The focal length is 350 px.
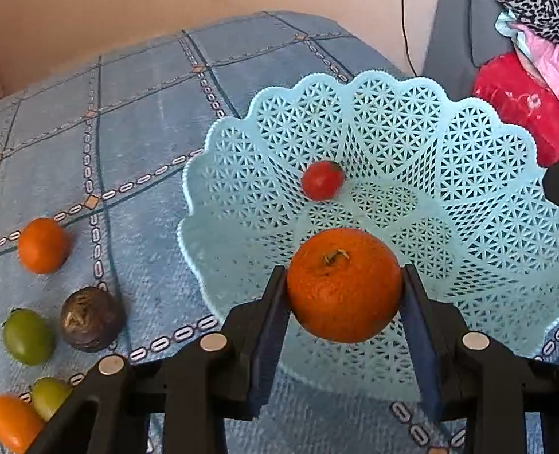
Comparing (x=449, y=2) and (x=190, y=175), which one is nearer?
(x=190, y=175)

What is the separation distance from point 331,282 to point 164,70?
13.73 inches

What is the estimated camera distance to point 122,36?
0.907 m

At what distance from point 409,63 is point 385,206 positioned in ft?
4.859

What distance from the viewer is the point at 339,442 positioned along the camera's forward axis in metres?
0.152

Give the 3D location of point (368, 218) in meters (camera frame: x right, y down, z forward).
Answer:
(0.057, -0.005, 0.219)

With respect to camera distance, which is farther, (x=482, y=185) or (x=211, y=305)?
(x=482, y=185)

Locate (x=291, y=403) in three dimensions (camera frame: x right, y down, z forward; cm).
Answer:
(0.3, 9.1, 16.6)

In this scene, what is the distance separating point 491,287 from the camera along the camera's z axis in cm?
17.0

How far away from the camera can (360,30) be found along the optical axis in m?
1.194

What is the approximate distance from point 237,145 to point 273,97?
43 mm

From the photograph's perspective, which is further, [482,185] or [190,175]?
[482,185]

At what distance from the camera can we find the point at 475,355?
0.066 meters

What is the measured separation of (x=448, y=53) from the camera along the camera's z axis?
1.259 metres

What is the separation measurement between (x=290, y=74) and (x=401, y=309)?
27.7cm

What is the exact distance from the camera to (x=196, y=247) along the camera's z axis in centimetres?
16.2

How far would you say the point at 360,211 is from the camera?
0.223m
